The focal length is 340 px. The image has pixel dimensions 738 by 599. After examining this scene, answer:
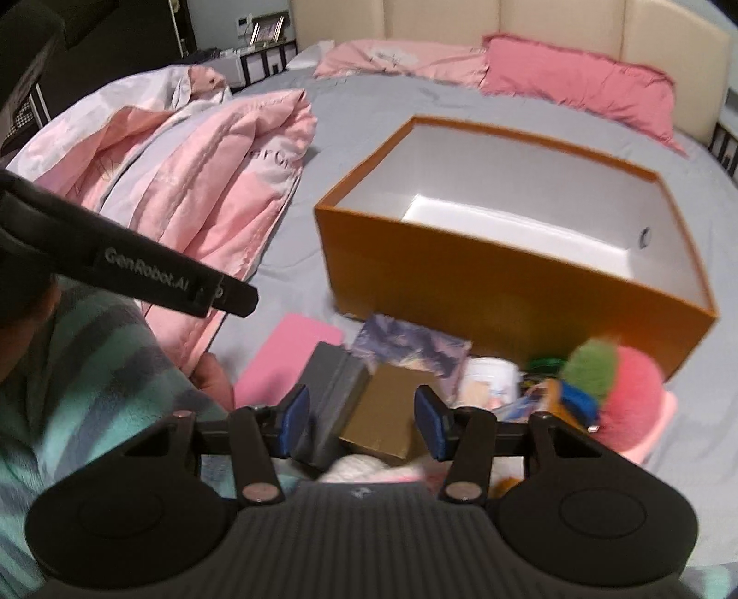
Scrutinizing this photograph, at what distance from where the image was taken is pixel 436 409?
103mm

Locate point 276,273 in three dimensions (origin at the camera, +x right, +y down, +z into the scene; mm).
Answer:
(-97, -44, 379)

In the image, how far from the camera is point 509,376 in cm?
24.5

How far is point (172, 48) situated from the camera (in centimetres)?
138.6

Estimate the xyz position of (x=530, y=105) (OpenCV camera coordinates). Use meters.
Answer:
(0.455, -0.560, 0.733)

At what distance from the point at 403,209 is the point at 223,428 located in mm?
379

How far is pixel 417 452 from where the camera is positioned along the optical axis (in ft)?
0.624

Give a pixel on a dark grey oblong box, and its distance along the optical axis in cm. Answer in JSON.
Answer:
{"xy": [335, 387], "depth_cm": 21.0}

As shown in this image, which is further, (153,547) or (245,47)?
(245,47)

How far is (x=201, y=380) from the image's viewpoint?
0.285 m

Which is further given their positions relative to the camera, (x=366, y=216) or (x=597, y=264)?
(x=597, y=264)

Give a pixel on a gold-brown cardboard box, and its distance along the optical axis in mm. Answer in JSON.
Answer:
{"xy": [388, 410], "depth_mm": 210}

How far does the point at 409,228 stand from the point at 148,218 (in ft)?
0.908

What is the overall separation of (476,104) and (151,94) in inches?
28.77

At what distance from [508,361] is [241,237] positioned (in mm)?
313

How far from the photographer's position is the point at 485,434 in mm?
80

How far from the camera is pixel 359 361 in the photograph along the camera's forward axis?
0.715ft

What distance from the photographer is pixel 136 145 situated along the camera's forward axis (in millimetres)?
374

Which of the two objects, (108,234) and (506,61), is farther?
(506,61)
